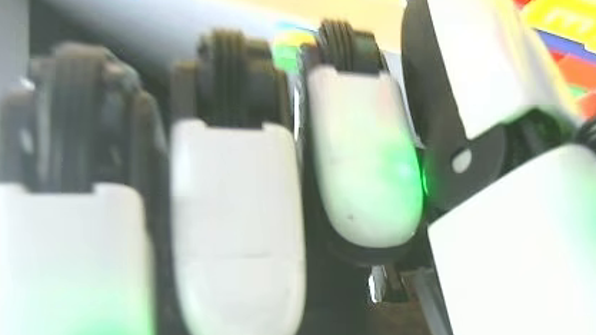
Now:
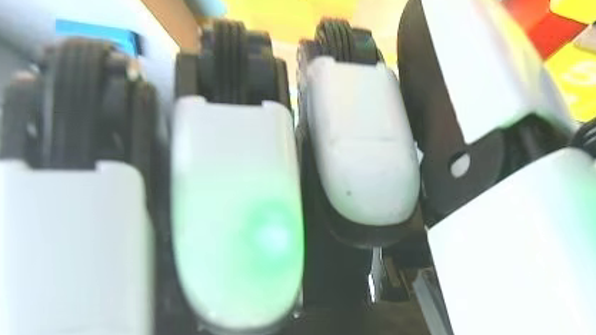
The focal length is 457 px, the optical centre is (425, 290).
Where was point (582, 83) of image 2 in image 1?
out of view
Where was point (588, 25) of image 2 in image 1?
out of view
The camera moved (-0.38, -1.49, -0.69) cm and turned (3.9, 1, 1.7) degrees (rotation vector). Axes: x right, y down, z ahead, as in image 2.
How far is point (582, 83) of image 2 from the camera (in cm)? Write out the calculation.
In image 1: out of view, so can't triangulate
Estimated depth ~ 17.5 cm
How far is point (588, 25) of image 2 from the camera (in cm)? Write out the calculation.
In image 1: out of view, so can't triangulate
Estimated depth ~ 13.6 cm
